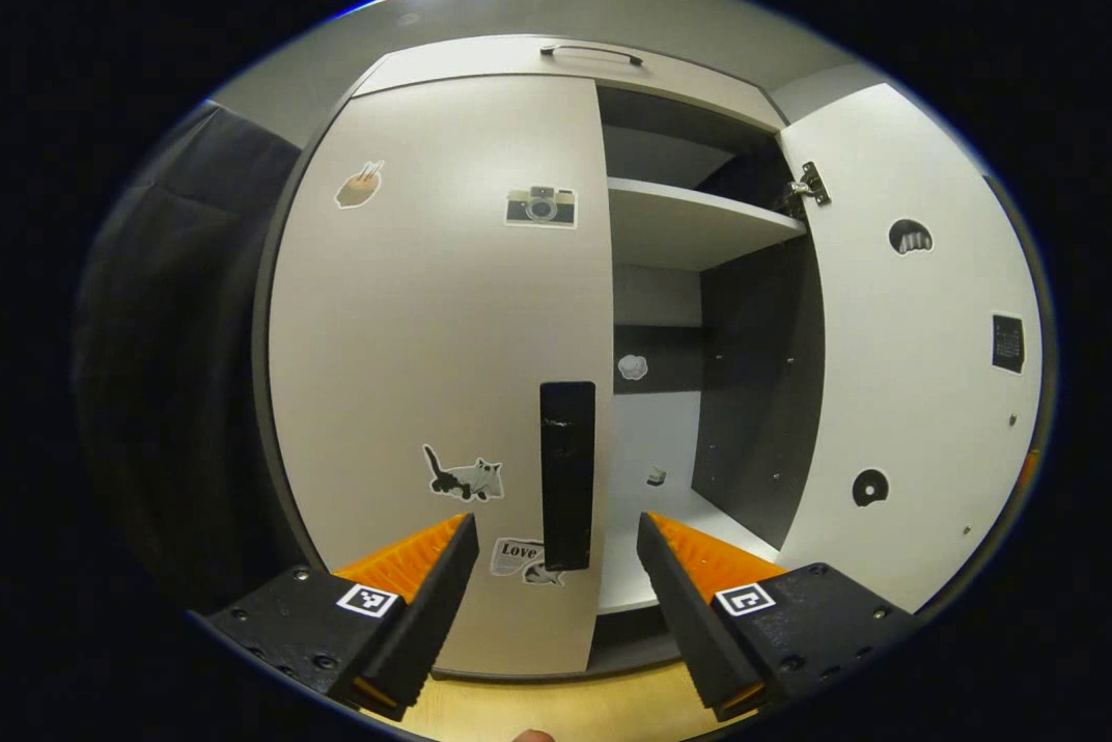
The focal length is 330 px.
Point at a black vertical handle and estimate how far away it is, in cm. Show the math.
Position in the image: (564, 395)
Edge pixels: (541, 476), (592, 476)
Size in pixels = 592 − 541 = 51 px
True size ≈ 2.9 cm
Distance = focal length × true size / size in pixels = 330 × 2.9 / 51 = 18.8 cm
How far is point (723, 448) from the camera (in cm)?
45.2
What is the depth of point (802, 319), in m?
0.29
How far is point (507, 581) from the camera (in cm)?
22.3
